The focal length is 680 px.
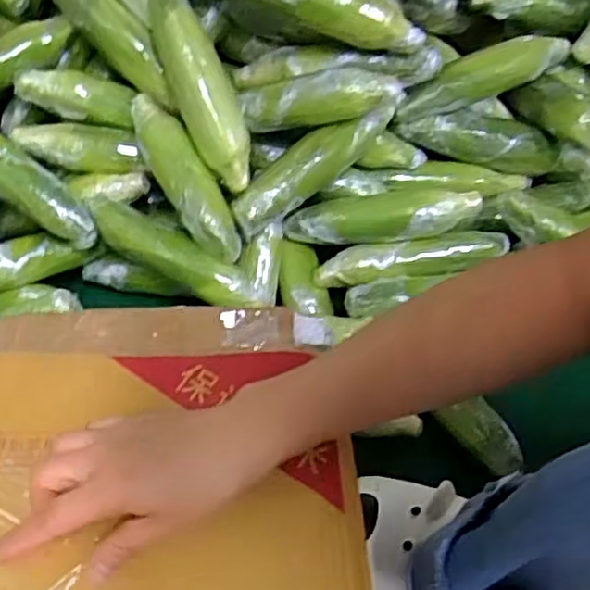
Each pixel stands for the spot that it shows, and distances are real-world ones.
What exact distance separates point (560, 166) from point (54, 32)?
2.092 ft

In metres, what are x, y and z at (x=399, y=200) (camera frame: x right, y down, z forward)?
(0.118, -0.106, 0.787)

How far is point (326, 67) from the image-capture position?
76.4 cm

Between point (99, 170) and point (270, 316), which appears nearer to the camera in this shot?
point (270, 316)

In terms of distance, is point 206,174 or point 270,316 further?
point 206,174

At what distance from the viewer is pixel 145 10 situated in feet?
2.496

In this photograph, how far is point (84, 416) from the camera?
16.91 inches

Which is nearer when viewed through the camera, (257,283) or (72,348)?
(72,348)

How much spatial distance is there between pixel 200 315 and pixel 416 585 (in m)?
0.251

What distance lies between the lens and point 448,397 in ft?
1.333

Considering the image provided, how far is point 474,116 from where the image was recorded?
85.4 cm

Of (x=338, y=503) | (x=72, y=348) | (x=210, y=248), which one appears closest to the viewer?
(x=338, y=503)

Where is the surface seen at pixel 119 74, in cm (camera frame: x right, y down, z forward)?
(-20.4, -25.5, 80.2)

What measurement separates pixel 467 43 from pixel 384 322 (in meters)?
0.674

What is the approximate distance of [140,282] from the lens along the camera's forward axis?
2.669 ft

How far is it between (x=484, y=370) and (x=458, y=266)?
429 millimetres

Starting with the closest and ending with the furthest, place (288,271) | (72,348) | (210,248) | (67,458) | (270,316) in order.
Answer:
(67,458), (72,348), (270,316), (210,248), (288,271)

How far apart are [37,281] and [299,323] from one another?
15.88 inches

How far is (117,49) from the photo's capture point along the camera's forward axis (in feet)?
2.525

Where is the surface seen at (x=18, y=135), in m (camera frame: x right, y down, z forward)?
(-0.316, -0.182, 0.779)

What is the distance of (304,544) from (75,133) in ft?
1.847

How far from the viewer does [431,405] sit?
16.07 inches

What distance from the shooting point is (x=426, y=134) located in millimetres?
843
